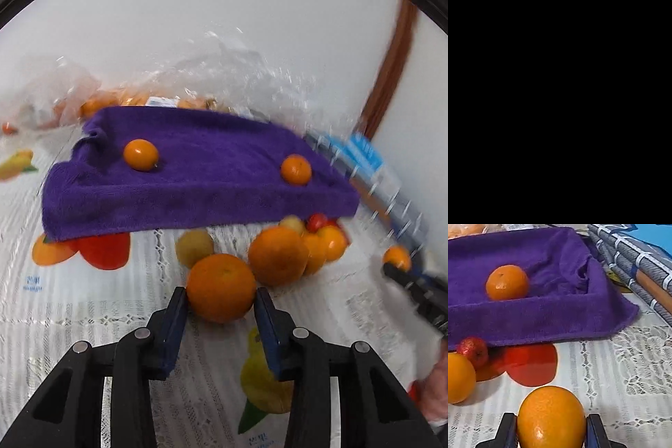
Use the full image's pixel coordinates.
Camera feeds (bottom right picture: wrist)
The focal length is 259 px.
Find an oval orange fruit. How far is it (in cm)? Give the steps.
Pixel: (551, 432)
Opposite edges: (517, 432), (585, 432)
Apparent size = 585 - 517 = 68 px
Actual size ~ 2.8 cm
Depth = focal length * actual size / apparent size = 259 * 2.8 / 68 = 10.7 cm
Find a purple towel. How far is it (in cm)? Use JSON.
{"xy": [463, 318], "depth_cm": 19.4}
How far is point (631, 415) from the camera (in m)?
0.157
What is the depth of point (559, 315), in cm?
19.8
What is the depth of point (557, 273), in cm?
29.0
